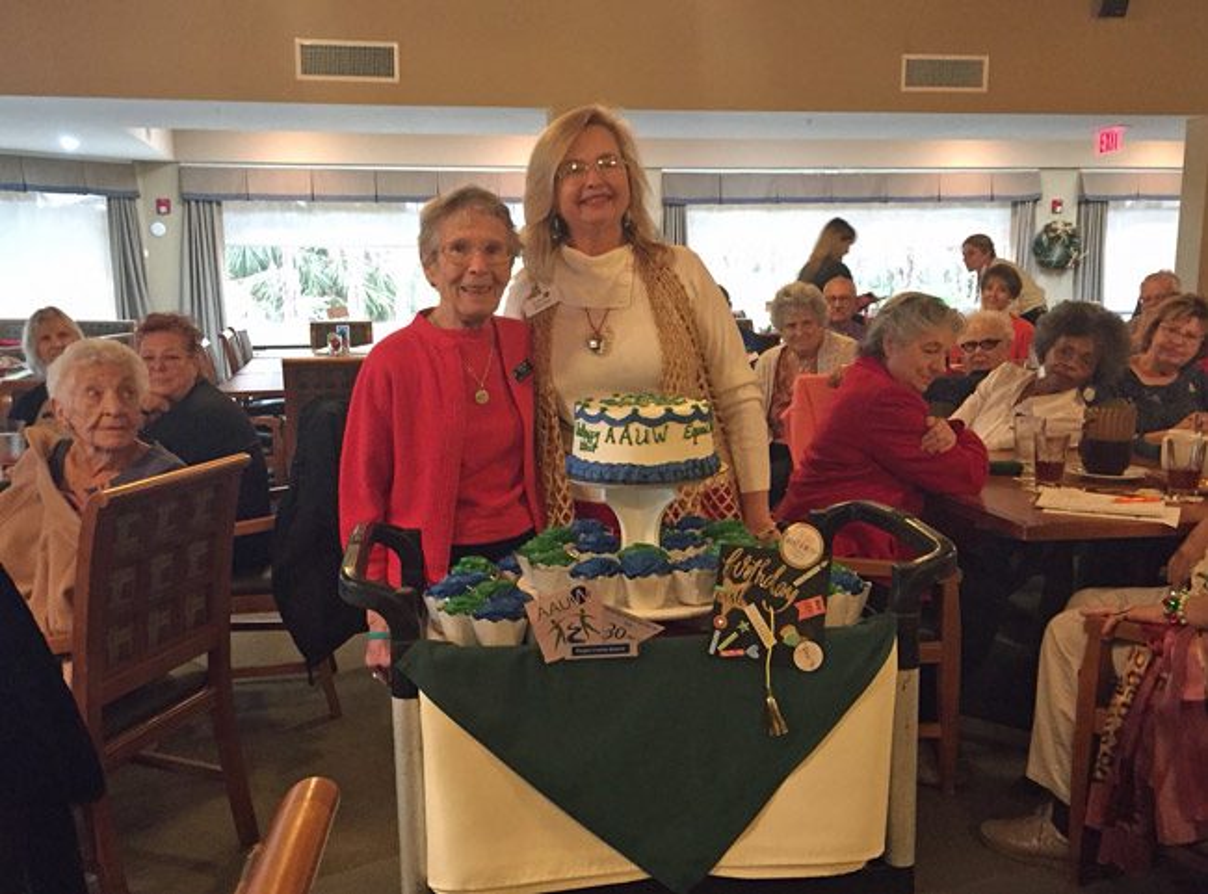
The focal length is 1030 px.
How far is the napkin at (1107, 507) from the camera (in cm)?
222.1
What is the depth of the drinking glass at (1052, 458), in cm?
246.5
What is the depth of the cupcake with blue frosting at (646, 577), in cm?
128.8
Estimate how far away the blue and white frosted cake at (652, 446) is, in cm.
135.1
